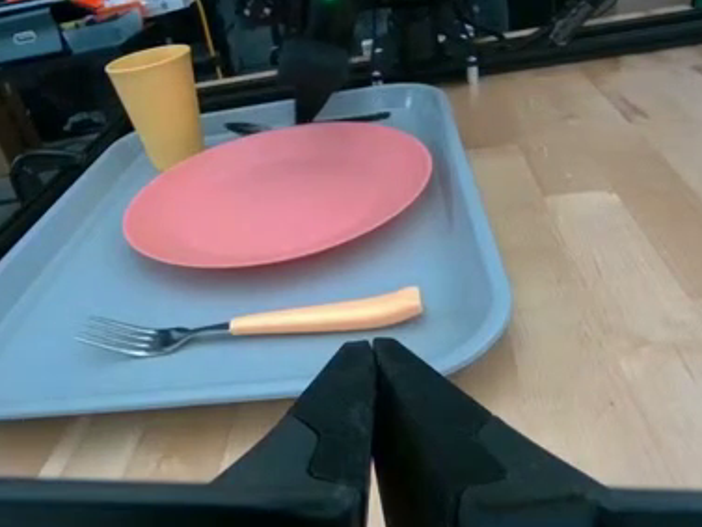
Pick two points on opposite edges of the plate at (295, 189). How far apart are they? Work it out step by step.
Real size ≈ 23.6 cm
Edge pixels: (124, 226), (431, 165)
Size in pixels = sqrt((431 - 124)^2 + (226 - 165)^2) = 313 px
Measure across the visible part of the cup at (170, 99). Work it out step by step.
Real size ≈ 6.6 cm
Edge pixels: (130, 119), (194, 88)
Size in pixels = sqrt((194 - 130)^2 + (119 - 88)^2) = 71 px
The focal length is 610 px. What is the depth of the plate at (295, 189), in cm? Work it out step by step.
Distance from the camera = focal length * real size / size in pixels = 610 * 23.6 / 313 = 46.0 cm
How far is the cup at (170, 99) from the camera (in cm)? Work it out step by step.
Distance from the camera = focal length * real size / size in pixels = 610 * 6.6 / 71 = 56.7 cm
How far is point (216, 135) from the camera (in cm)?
64.7
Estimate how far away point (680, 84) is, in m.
0.555
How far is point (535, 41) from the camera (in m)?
0.672
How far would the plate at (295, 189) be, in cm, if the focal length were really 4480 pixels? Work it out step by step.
Distance from the camera = focal length * real size / size in pixels = 4480 * 23.6 / 313 = 337.8 cm
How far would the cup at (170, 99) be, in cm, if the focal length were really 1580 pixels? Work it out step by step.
Distance from the camera = focal length * real size / size in pixels = 1580 * 6.6 / 71 = 146.9 cm
